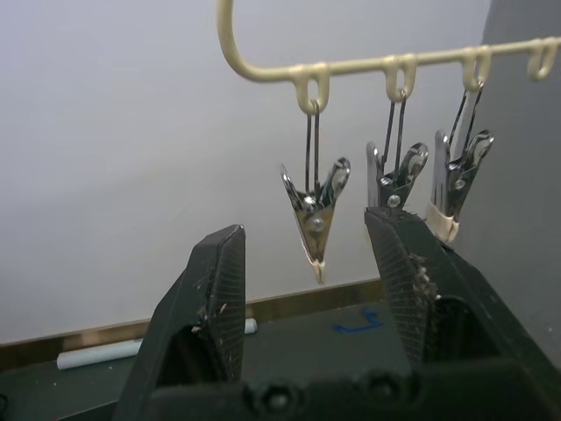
Input: How far is the spot at pixel column 458, row 310 from me, looking through this camera? In cm, please. Roughly is fine.
Output: 6 cm
Input: Given the spot at pixel column 452, row 311 and the spot at pixel column 360, row 66, return the one closer to the camera.
Output: the spot at pixel column 452, row 311
Input: what's the real distance the spot at pixel column 203, row 300 to the spot at pixel column 452, row 311
In cm, please. Roughly is fine.
Output: 5 cm
Input: Determine the distance from the spot at pixel column 507, row 358 to the spot at pixel column 290, row 385. In cm, please. Roughly is fine.
Output: 4 cm
Input: distance camera the spot at pixel column 290, row 385
In cm, please. Roughly is fine.
Output: 5 cm
